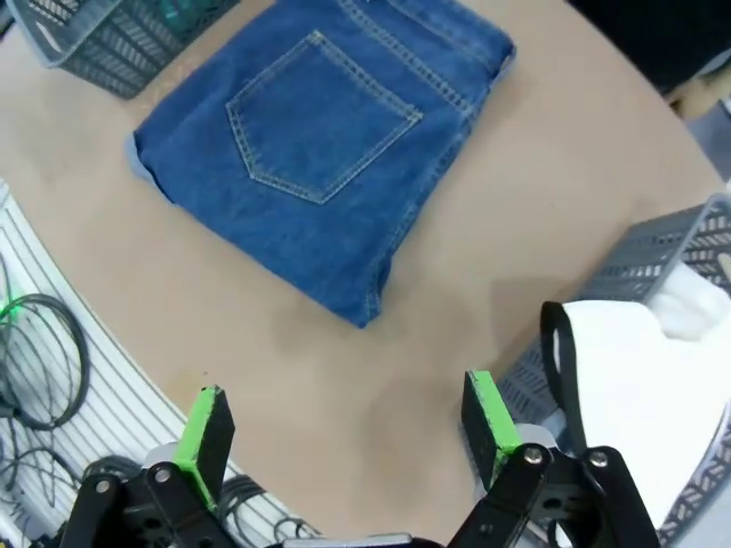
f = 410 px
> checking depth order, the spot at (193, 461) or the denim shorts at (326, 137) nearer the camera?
the spot at (193, 461)
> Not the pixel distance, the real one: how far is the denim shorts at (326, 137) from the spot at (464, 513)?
Around 38.0 centimetres.
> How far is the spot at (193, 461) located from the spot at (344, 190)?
I'd say 26.7 centimetres.
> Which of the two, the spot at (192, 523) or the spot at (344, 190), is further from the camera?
The spot at (344, 190) is deeper.
